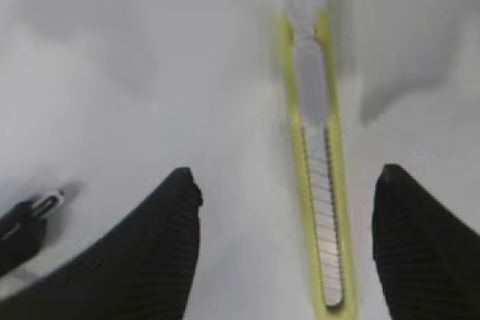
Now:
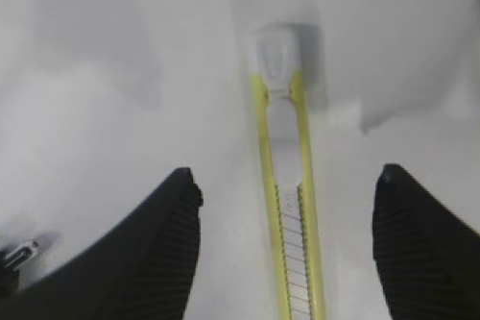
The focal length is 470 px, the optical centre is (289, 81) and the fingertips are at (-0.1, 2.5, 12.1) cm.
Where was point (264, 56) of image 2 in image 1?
out of view
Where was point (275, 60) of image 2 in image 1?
out of view
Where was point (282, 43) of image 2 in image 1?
out of view
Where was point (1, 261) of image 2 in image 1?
[29, 210]
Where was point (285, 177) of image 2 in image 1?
[312, 119]
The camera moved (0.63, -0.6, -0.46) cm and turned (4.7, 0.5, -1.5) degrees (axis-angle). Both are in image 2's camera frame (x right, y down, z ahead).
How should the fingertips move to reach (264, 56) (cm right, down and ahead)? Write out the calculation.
Same point in image 1: out of view, so can't triangulate
Depth by eye: about 13.1 cm
Right of the camera = (x - centre x) * depth / focal length = (264 - 289) * 13.1 / 470 = -0.7 cm
Down from the camera = (y - centre y) * depth / focal length = (56 - 81) * 13.1 / 470 = -0.7 cm
Offset = (right, down, depth) - fingertips = (-0.7, -0.7, 13.1) - (-0.1, 2.5, 12.1) = (-0.6, -3.2, 1.0) cm
Between the fingers? no
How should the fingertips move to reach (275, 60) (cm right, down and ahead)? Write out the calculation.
Same point in image 1: out of view, so can't triangulate
Depth by eye: about 13.1 cm
Right of the camera = (x - centre x) * depth / focal length = (275 - 289) * 13.1 / 470 = -0.4 cm
Down from the camera = (y - centre y) * depth / focal length = (60 - 81) * 13.1 / 470 = -0.6 cm
Offset = (right, down, depth) - fingertips = (-0.4, -0.6, 13.1) - (-0.1, 2.5, 12.1) = (-0.3, -3.1, 1.0) cm
Between the fingers? no
